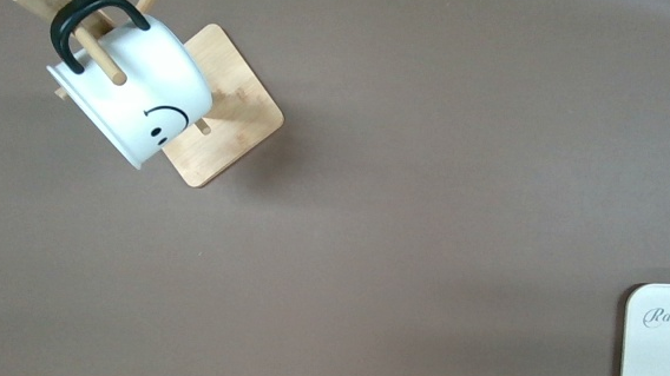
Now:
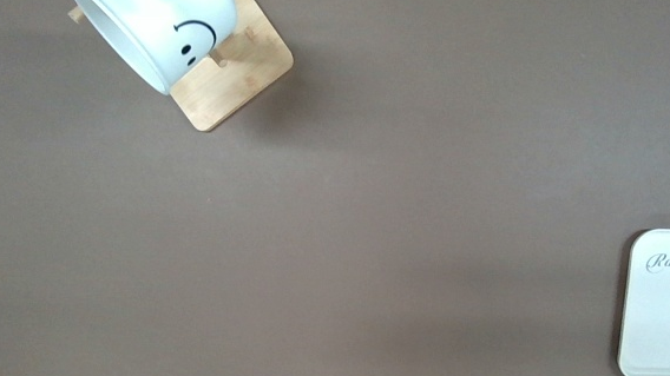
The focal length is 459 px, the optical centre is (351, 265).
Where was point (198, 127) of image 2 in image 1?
[190, 183]
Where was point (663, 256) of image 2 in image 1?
[660, 311]
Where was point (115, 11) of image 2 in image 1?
[85, 98]
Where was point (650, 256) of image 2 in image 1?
[647, 310]
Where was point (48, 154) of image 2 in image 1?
[46, 210]
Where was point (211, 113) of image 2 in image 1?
[203, 170]
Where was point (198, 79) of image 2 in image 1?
[191, 138]
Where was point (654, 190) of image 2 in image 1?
[648, 243]
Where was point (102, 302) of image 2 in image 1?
[93, 354]
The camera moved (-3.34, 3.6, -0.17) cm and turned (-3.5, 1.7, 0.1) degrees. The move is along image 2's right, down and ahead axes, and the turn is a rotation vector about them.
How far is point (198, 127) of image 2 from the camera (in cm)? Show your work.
Match in image 1: (190, 183)
Lens distortion: small
With the camera's turn undone = (190, 183) rotated by (3.5, -1.7, -0.1) degrees = (172, 153)
Shift in x = 172 - 198 = -26 px
Pixels from centre = 172 - 351 = -179 px
Depth = (focal length · move right - pixels from centre · move ahead) / shift = (459 · (-3.34) - (-179) · (-0.17)) / (-26) = (-1533.06 - 30.43) / (-26) = -1563.49 / (-26) = 60.1 cm
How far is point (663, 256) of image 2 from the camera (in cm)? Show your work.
Match in image 1: (660, 311)
Lens distortion: small
With the camera's turn undone = (660, 311) rotated by (3.5, -1.7, -0.1) degrees = (639, 282)
Shift in y = 282 - 256 = 26 px
Pixels from centre = 282 - 265 = 17 px
Depth = (focal length · move down - pixels from centre · move ahead) / shift = (459 · 3.6 - 17 · (-0.17)) / 26 = (1652.4 - (-2.89)) / 26 = 1655.29 / 26 = 63.7 cm
